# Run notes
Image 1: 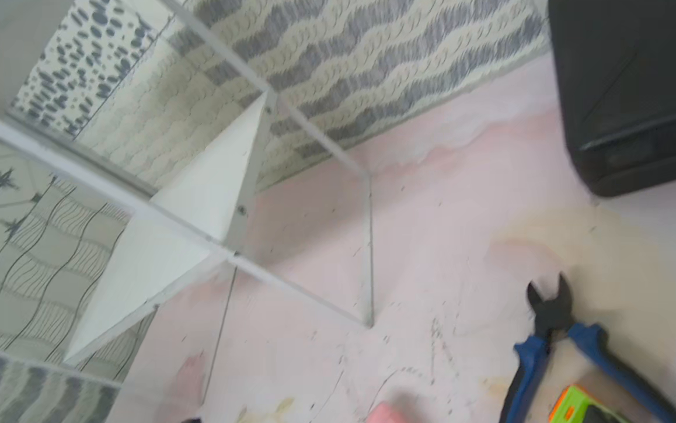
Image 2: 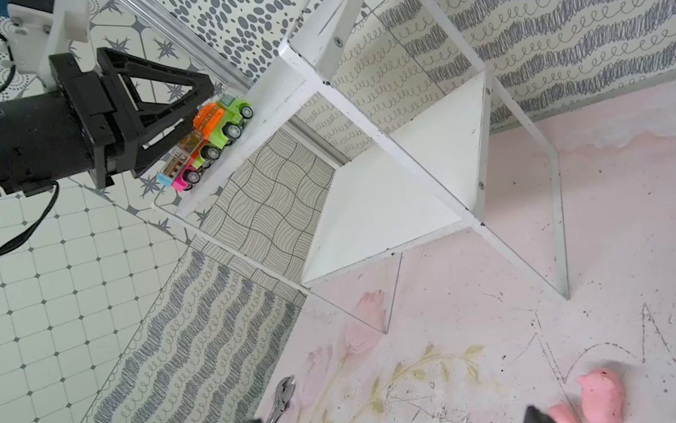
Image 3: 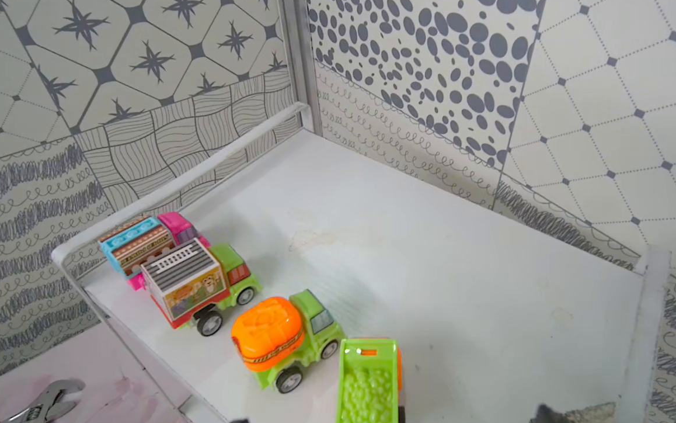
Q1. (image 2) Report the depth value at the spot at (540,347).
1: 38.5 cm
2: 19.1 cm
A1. 1: 38.5 cm

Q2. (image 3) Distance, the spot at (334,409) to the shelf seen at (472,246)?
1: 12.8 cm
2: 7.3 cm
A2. 1: 12.8 cm

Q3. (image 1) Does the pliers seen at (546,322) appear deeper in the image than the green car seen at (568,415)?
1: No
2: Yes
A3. 2: Yes

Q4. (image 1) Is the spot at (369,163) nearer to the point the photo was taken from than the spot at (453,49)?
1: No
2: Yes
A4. 1: No

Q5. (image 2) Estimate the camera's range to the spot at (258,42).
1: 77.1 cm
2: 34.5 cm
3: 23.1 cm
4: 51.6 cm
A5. 1: 77.1 cm

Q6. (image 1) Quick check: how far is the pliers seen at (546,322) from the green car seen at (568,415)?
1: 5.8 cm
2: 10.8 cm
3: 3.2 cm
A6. 1: 5.8 cm

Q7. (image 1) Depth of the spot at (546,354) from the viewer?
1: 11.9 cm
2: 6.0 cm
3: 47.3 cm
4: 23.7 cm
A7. 4: 23.7 cm

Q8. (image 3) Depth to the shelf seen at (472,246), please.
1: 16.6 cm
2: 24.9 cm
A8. 2: 24.9 cm

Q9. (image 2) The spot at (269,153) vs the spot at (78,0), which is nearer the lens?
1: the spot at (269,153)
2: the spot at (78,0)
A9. 2: the spot at (78,0)

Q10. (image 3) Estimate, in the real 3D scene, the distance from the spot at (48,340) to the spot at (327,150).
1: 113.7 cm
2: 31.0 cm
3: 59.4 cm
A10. 3: 59.4 cm

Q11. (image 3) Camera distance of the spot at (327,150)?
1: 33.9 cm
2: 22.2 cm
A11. 1: 33.9 cm

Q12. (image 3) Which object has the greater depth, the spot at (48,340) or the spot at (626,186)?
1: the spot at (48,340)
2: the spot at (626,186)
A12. 1: the spot at (48,340)

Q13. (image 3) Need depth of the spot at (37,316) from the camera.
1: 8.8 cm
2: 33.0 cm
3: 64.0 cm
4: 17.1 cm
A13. 3: 64.0 cm

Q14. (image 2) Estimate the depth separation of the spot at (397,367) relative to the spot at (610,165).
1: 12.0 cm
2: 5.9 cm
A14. 1: 12.0 cm

